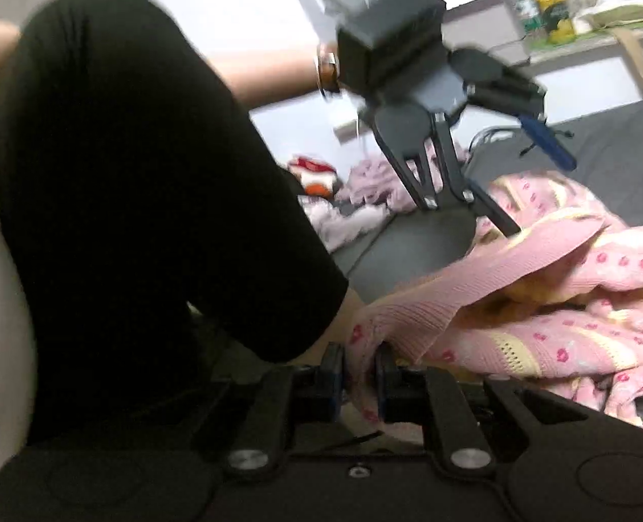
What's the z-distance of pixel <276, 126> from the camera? Roughly 90.2cm.
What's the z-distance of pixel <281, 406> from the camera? Roughly 7.6cm.
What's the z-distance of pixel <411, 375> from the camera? Roughly 9.3cm.
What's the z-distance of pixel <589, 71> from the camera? Roughly 54.1cm.
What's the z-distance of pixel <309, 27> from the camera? Roughly 72.5cm.
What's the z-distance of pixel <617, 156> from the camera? Roughly 43.6cm.
